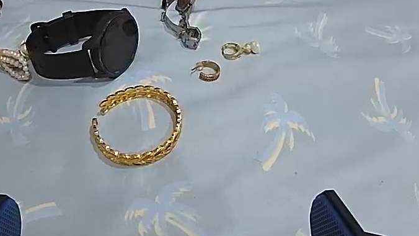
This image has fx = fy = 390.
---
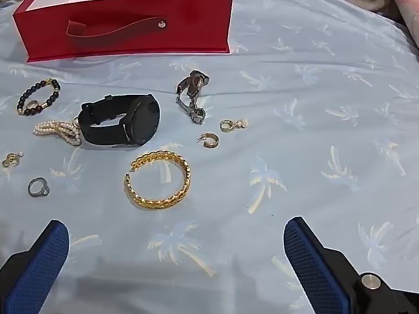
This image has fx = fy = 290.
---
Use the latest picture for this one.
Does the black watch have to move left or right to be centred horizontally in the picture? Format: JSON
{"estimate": "right"}

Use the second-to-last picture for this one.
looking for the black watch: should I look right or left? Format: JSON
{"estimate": "left"}

